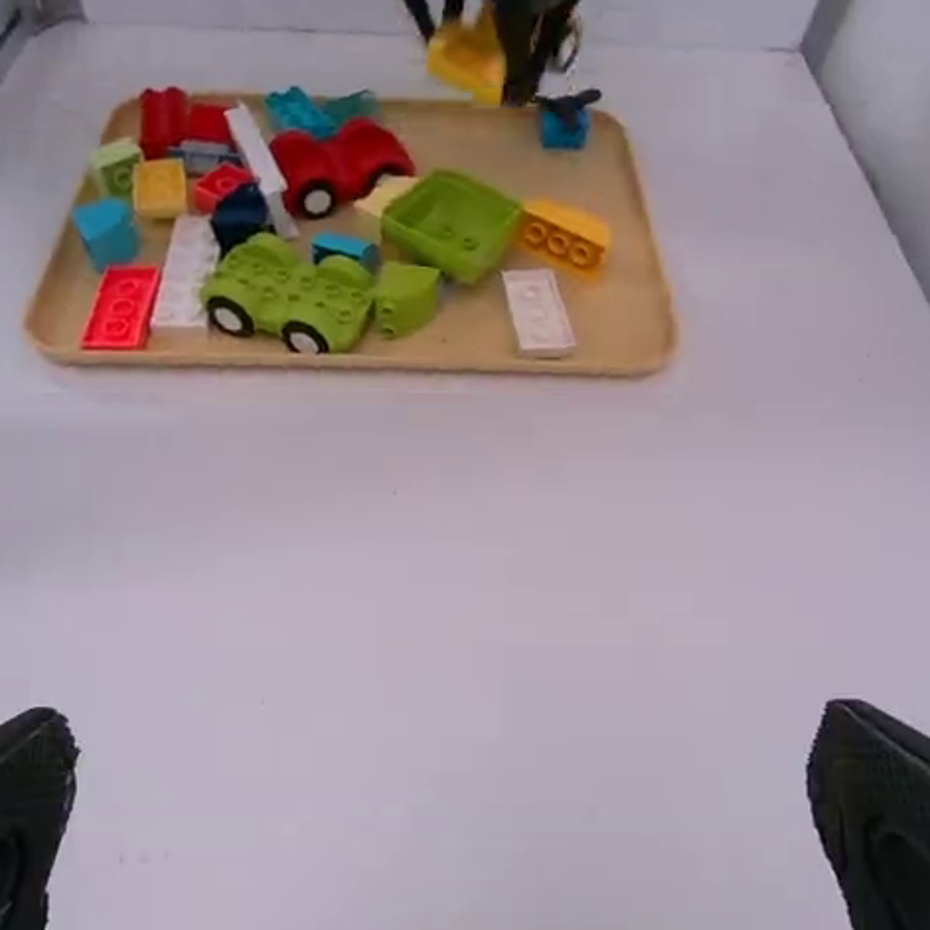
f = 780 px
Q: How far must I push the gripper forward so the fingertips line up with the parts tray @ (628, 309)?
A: 0.404 m
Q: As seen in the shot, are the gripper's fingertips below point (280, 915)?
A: no
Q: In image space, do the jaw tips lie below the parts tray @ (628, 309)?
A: yes
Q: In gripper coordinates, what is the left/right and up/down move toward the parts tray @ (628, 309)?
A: 0.113 m to the right, 0.049 m down
